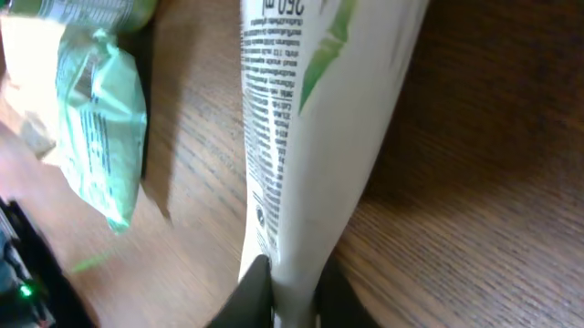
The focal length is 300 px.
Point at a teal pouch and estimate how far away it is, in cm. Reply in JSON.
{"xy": [100, 96], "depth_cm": 16.1}
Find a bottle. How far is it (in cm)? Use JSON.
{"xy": [114, 15], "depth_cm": 14.5}
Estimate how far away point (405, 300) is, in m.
0.109
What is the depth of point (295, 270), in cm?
7.2
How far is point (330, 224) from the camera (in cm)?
7.0
